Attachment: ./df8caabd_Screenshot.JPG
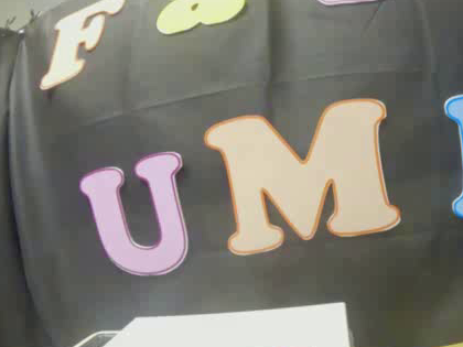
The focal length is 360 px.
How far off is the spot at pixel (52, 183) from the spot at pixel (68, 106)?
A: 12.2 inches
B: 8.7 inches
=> B
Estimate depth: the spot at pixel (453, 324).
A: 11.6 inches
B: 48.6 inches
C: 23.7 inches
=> C
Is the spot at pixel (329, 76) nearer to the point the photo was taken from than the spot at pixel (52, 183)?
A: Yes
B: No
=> A
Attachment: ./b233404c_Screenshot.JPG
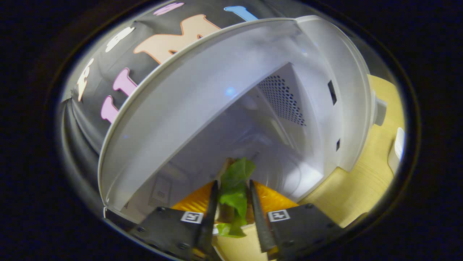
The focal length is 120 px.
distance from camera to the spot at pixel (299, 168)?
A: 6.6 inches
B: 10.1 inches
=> A
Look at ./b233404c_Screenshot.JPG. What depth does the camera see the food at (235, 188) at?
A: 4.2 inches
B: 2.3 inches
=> A
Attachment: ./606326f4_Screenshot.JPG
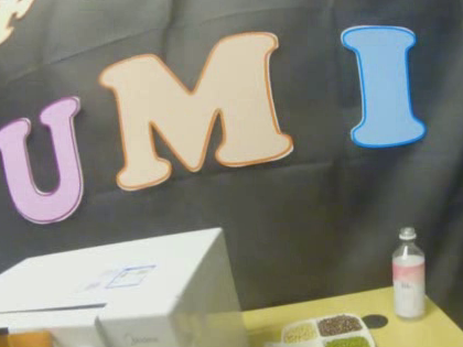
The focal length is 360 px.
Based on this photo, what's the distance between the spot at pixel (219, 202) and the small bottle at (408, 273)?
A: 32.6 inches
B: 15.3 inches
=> B
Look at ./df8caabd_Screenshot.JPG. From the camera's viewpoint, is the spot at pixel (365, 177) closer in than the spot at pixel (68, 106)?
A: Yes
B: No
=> A
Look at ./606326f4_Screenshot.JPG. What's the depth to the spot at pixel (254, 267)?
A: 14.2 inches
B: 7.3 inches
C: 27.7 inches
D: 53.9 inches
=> C
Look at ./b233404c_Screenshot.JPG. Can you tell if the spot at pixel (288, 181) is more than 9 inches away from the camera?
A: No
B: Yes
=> A
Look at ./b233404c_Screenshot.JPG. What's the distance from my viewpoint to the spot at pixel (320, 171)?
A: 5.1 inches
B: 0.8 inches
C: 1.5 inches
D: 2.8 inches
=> A
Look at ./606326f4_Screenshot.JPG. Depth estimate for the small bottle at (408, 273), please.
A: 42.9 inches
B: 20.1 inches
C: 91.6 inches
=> B
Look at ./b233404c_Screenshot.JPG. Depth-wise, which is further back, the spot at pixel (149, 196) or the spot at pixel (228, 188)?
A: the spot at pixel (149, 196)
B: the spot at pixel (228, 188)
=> A
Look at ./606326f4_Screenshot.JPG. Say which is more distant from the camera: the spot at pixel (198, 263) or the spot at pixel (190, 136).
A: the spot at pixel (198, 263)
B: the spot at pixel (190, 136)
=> B
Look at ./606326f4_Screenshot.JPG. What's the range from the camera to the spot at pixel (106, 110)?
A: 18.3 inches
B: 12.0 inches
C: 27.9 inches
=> C
